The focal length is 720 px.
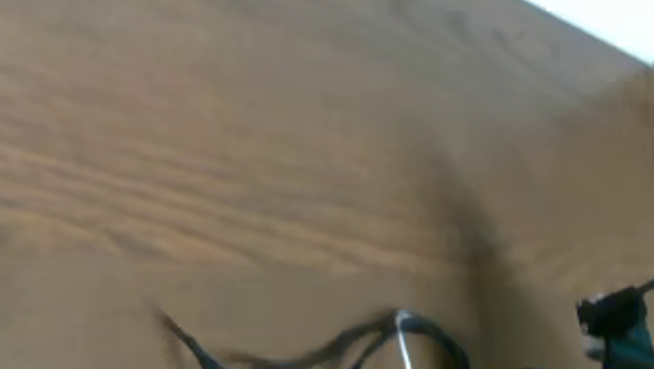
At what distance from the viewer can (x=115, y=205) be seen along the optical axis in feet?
1.345

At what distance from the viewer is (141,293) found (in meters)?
0.399

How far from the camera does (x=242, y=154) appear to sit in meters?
0.492

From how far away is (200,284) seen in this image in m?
0.429

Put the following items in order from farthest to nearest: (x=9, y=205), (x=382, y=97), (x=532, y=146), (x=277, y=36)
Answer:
(x=532, y=146)
(x=382, y=97)
(x=277, y=36)
(x=9, y=205)

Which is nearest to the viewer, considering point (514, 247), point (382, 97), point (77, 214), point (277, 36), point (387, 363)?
point (77, 214)

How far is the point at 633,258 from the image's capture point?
0.841m

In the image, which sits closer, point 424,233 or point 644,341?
point 644,341

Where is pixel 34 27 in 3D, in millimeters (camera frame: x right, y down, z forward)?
(-172, -92, 417)

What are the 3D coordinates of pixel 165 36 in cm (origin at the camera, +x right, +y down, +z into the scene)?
(-10.9, -9.8, 48.4)

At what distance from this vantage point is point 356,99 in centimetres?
59.9

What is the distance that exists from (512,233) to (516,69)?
213 millimetres

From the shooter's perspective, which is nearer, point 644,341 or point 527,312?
point 644,341

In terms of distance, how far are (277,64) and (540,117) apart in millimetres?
372

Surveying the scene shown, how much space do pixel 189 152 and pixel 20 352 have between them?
17.2cm

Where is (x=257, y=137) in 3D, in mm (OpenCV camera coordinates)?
(-50, -32, 509)

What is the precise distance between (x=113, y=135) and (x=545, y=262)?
0.454 metres

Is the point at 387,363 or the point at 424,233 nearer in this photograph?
the point at 387,363

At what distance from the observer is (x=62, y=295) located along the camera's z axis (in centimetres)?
36.7

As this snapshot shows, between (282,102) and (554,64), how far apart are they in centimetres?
45.9

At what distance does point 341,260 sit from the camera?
51.9 centimetres

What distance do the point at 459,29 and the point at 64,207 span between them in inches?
19.31

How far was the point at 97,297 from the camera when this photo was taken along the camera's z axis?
1.246 feet
